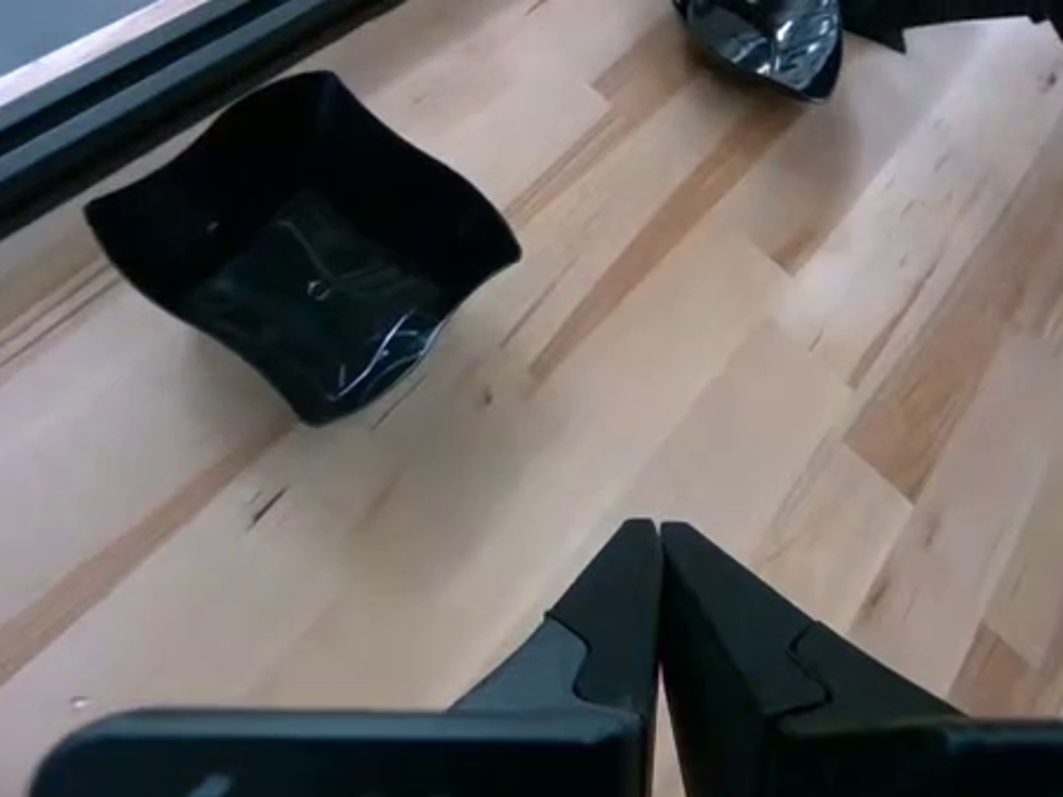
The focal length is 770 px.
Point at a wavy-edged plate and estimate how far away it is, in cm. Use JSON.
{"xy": [302, 236], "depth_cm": 24.3}
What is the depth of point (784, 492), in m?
0.272
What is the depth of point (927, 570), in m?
0.282
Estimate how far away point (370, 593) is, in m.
0.216
